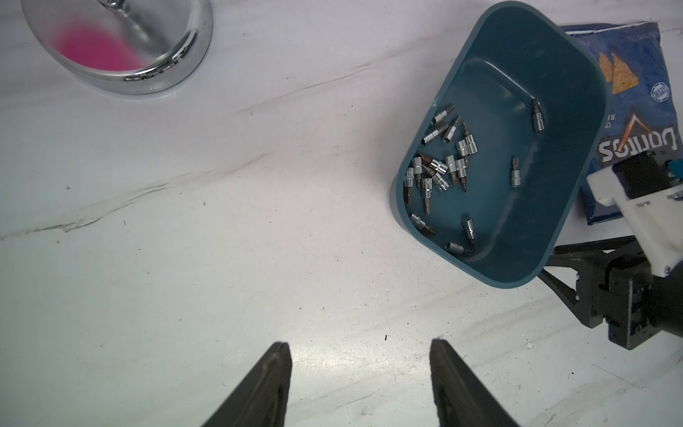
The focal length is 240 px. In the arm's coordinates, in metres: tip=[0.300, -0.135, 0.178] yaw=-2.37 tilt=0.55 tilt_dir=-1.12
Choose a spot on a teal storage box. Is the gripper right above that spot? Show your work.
Teal storage box: pixel (520, 61)
Where the gripper would land: (320, 271)
Gap right in the picture ≈ 0.232 m
Gap up in the picture ≈ 0.226 m
Picture right, in the arm's axes = (cos(yaw), sin(yaw)) = (cos(-2.37), sin(-2.37)) = (-0.717, -0.697)
Picture up, in the arm's axes = (-sin(yaw), cos(yaw)) = (0.697, -0.717)
Move = gap right × picture right + gap up × picture up = 0.232 × (-0.717, -0.697) + 0.226 × (0.697, -0.717) = (-0.009, -0.324) m
Goal = tip + move = (0.300, -0.135) + (-0.009, -0.324) = (0.291, -0.459) m
Length of the move = √((-0.009)² + (-0.324)²) = 0.324 m
Lined up (within 0.02 m)? 0.324 ≥ 0.02, so no
